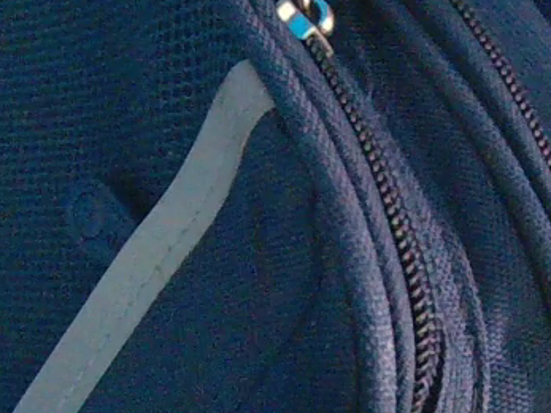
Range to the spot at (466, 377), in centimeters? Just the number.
8.6
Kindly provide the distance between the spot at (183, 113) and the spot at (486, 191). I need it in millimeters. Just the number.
47
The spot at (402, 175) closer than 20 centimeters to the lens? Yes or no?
Yes
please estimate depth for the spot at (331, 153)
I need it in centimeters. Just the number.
7.7
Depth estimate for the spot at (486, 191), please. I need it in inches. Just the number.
3.6
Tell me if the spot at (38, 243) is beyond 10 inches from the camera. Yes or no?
No
